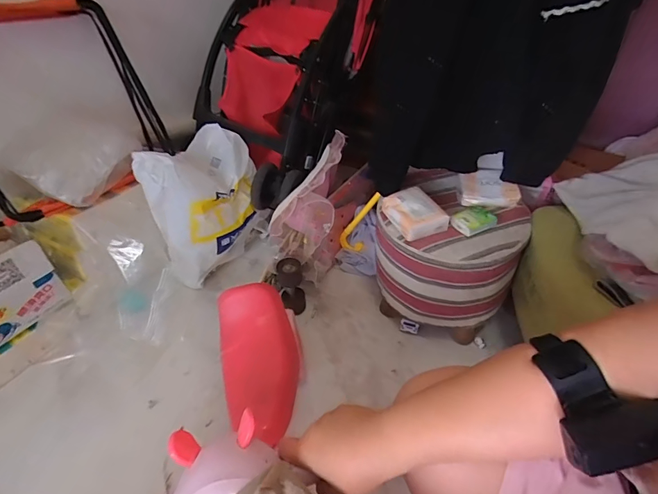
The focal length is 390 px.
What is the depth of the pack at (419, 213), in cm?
76.9
